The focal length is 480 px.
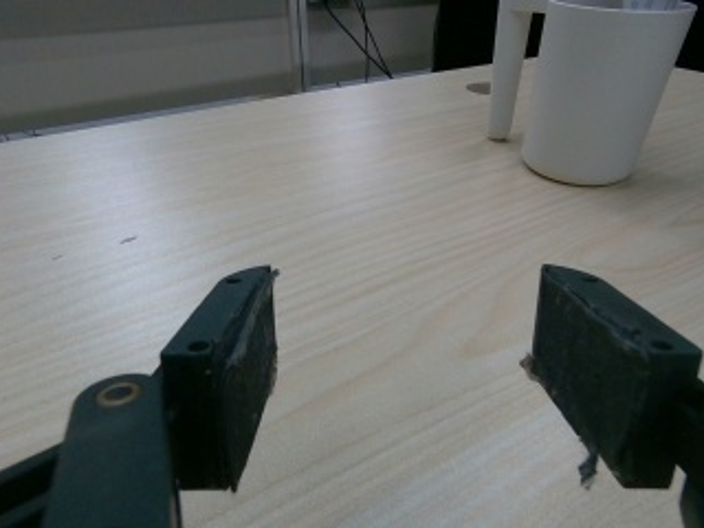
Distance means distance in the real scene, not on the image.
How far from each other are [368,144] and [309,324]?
7.74 inches

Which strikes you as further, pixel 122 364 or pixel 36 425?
pixel 122 364

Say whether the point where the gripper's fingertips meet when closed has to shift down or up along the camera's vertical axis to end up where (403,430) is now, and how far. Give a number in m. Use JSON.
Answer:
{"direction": "down", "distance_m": 0.044}

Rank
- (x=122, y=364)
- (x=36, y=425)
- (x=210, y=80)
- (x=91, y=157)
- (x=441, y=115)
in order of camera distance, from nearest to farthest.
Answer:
(x=36, y=425) < (x=122, y=364) < (x=91, y=157) < (x=441, y=115) < (x=210, y=80)

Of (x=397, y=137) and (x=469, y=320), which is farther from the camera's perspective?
(x=397, y=137)

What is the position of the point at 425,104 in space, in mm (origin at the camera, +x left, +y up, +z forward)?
(-66, 143, 426)

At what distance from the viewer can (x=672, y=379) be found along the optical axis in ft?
0.213

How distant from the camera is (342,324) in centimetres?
18.9

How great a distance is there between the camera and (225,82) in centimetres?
146.3

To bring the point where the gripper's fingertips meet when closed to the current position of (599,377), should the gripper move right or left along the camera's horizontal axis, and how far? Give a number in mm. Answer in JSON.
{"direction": "right", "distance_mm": 27}

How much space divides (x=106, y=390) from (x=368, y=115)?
36.8 centimetres

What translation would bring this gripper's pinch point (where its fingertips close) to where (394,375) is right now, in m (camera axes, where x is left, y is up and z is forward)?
(-0.002, -0.031, 0.055)

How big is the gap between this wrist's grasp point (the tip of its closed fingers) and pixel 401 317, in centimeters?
8.1

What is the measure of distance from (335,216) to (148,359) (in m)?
0.123

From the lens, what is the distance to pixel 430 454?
0.142m

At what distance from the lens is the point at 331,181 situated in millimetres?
296

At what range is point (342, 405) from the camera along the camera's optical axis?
0.515 feet

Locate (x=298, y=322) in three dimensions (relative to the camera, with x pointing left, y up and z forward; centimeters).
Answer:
(2.1, -2.3, 19.1)

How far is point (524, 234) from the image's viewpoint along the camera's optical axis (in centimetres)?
24.4

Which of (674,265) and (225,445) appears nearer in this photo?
(225,445)

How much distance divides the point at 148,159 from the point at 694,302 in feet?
1.064

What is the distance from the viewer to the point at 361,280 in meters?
0.213

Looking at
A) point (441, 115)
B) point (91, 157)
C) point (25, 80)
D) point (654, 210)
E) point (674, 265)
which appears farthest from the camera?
point (25, 80)

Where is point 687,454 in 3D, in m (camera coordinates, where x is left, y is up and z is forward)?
(-0.046, -0.026, 0.063)

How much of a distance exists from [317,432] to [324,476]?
15 mm

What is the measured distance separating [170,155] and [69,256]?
12.4cm

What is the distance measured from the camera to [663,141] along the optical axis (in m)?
0.351
